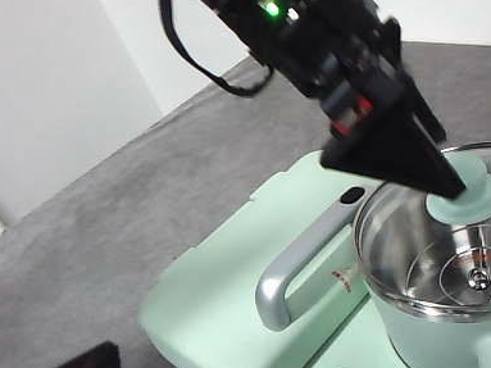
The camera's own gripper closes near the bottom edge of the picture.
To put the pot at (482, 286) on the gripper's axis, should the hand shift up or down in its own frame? down
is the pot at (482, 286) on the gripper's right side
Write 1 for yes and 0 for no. 1
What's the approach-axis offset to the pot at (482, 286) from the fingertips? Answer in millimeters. around 233 millimeters
